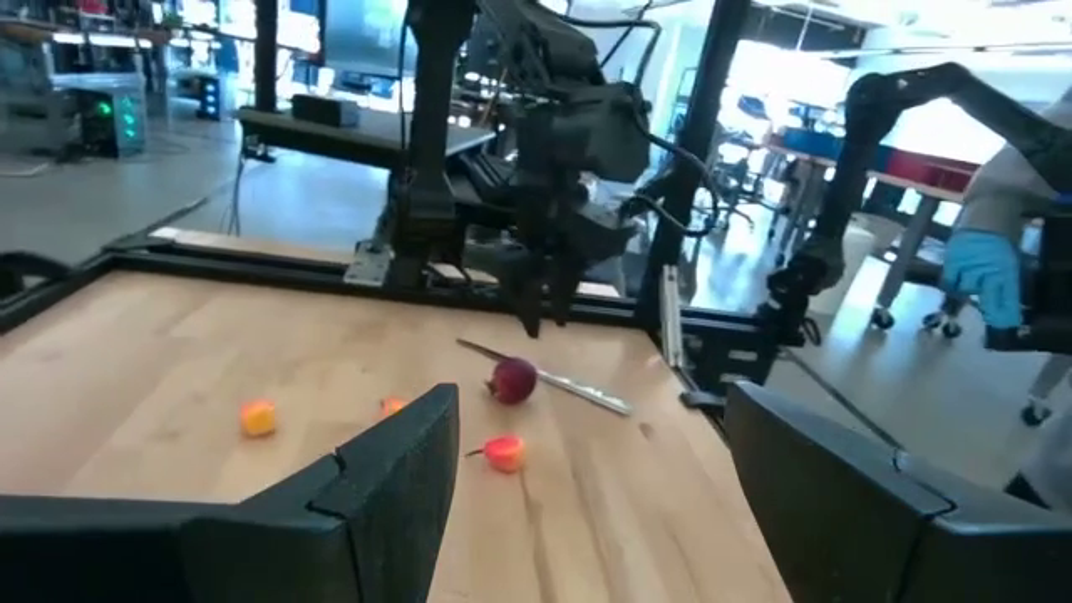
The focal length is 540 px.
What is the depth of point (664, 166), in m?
0.745
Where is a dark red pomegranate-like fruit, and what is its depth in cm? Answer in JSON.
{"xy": [511, 384], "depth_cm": 56.3}
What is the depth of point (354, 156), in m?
1.137
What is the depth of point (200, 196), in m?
3.593
